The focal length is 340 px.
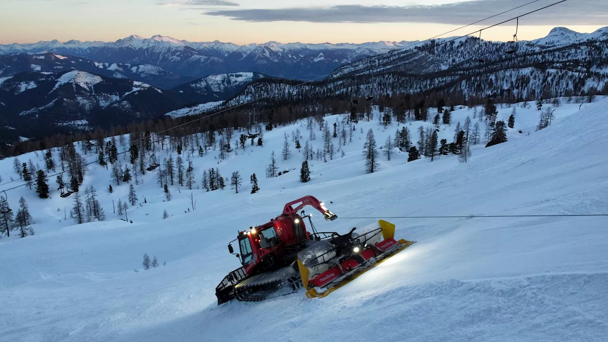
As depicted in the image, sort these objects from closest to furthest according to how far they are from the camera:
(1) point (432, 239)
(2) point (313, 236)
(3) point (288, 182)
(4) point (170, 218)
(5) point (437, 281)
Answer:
(5) point (437, 281) → (1) point (432, 239) → (2) point (313, 236) → (4) point (170, 218) → (3) point (288, 182)

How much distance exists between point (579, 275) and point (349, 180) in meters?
35.6

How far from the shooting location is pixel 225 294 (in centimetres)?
1312

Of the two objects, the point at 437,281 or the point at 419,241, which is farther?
the point at 419,241

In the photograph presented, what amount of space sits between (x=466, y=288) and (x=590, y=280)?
1884mm

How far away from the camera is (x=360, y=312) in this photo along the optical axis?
7.38m

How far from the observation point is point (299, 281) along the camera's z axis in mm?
11156

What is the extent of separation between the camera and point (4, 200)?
66.9 m

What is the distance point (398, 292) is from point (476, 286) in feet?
5.29

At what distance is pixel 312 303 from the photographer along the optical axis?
9109 millimetres

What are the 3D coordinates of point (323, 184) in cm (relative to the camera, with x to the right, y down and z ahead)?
(250, 170, 4438)

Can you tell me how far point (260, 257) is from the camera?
13.0 metres

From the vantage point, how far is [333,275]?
1030cm

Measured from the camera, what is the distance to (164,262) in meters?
27.2

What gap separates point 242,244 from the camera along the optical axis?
14.0m

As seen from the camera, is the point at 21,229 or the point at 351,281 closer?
the point at 351,281

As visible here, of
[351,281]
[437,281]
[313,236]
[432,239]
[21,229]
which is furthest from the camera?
[21,229]

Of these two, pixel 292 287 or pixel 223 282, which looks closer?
pixel 292 287

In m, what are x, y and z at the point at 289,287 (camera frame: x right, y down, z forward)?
(-0.49, 3.81, 11.20)

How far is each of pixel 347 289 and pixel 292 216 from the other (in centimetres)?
509

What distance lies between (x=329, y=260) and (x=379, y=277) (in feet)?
6.72

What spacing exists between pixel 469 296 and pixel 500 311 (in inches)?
25.9

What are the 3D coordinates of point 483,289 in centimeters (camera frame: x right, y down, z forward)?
(328, 217, 625)
